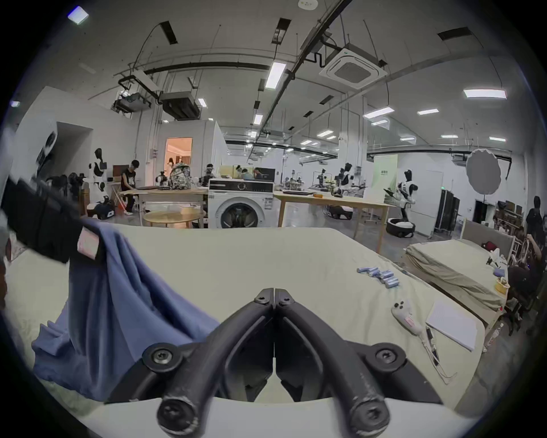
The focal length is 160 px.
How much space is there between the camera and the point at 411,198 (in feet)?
8.71

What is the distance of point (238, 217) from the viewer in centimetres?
153.7

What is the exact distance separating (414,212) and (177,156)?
8.22m

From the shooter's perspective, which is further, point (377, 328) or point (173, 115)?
point (173, 115)

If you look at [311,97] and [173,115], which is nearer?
[173,115]

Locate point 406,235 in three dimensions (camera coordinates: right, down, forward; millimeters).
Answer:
(3096, 385, 2918)

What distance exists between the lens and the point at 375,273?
538mm

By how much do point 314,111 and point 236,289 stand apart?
9956 millimetres

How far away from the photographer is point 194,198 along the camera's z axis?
1488 mm

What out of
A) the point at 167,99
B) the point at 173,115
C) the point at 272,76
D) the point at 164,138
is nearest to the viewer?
the point at 272,76

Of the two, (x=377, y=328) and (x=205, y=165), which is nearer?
(x=377, y=328)

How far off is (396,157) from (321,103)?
17.159 ft

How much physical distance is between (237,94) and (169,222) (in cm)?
802.9

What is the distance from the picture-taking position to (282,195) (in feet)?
4.95

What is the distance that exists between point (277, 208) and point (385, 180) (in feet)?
14.06

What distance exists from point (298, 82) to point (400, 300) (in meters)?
7.53

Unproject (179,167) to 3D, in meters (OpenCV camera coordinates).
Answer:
(-0.964, -0.529, 1.433)

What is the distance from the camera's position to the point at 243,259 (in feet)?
2.01

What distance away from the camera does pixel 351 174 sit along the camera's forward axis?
3953 millimetres

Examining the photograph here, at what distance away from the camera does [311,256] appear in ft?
2.23

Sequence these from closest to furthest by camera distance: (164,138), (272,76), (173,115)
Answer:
(272,76)
(173,115)
(164,138)

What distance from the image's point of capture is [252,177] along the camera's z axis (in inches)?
226.32

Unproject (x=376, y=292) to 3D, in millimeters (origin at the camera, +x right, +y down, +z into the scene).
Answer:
(337, 241, 427)
